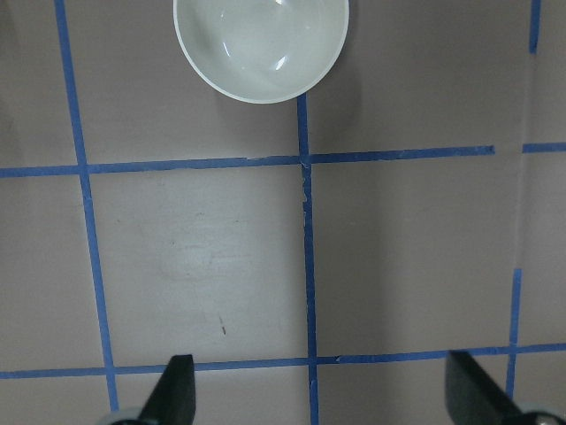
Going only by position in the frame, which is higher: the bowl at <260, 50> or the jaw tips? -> the bowl at <260, 50>
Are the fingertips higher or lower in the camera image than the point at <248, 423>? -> higher
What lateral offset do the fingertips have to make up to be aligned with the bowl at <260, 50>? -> left: 0.039 metres
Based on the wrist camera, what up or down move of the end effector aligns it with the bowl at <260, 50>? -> up: 0.188 metres
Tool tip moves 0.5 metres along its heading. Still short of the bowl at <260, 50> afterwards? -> nope
